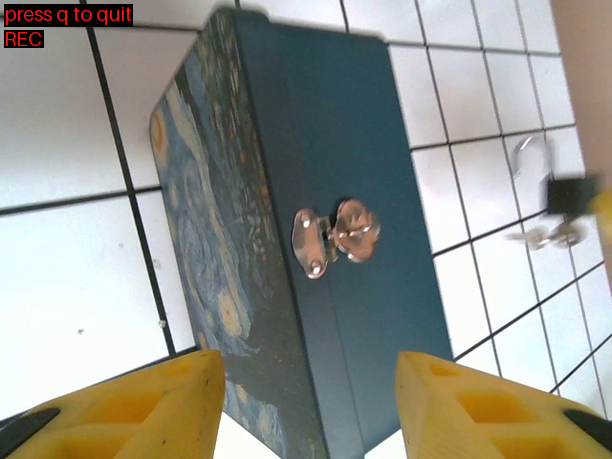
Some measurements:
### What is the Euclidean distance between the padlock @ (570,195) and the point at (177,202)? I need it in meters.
0.249 m

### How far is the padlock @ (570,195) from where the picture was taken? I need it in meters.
0.247 m

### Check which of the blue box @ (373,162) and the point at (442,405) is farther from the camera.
the blue box @ (373,162)

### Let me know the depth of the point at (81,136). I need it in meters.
0.209 m

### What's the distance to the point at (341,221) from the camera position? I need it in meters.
0.137 m

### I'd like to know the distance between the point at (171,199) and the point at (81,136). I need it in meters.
0.061 m

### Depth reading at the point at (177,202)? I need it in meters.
0.205 m

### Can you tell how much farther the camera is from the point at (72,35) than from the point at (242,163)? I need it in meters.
0.078 m

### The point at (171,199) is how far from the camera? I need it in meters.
0.212 m

